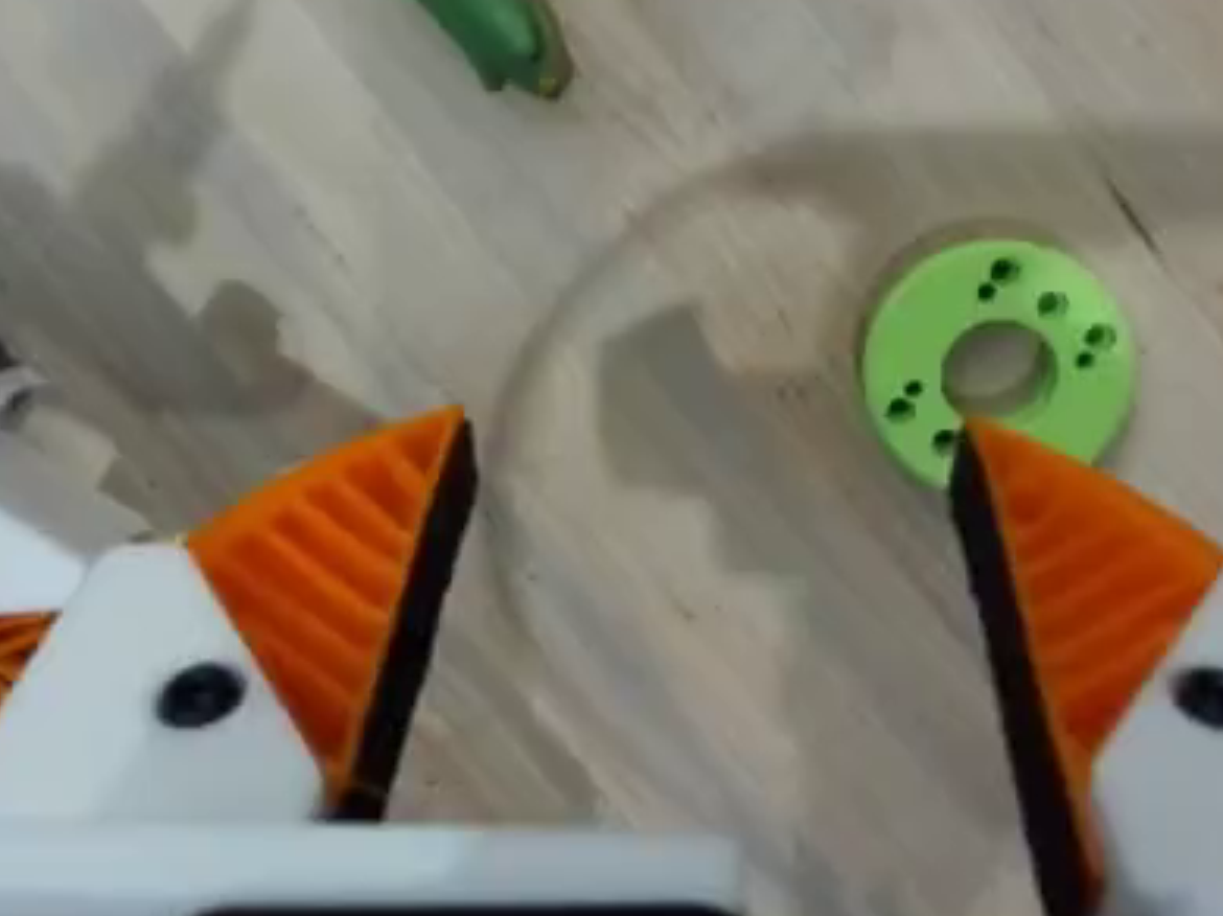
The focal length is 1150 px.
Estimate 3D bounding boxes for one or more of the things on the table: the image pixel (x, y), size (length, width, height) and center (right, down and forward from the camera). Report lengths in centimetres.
green plastic ring: [1083, 399]; [8.7, 7.6, 2.0]; [12.8, -3.5, 38.1] cm

